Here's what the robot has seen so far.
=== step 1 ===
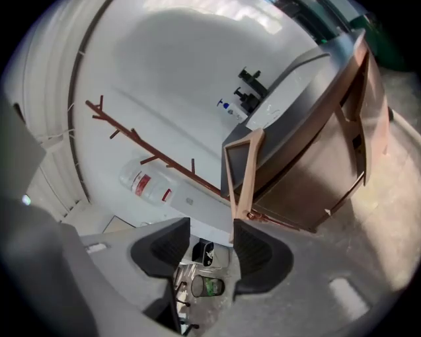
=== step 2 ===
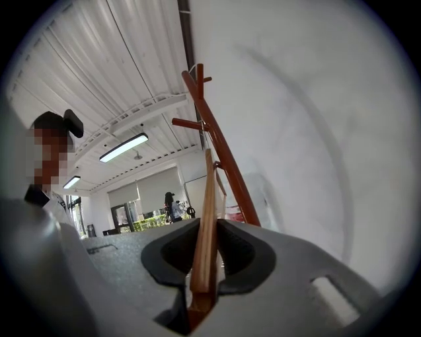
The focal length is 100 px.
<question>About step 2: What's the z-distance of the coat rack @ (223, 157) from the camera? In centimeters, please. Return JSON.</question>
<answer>{"value_cm": 22.3}</answer>
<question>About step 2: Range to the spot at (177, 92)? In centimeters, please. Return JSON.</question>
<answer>{"value_cm": 137.4}</answer>
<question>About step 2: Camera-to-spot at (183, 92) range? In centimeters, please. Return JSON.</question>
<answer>{"value_cm": 137.3}</answer>
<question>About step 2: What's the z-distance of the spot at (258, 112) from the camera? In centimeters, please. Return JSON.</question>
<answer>{"value_cm": 36.9}</answer>
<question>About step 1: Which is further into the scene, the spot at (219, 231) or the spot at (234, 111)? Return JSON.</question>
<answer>{"value": "spot at (219, 231)"}</answer>
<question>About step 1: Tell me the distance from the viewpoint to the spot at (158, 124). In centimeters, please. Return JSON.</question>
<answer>{"value_cm": 63.2}</answer>
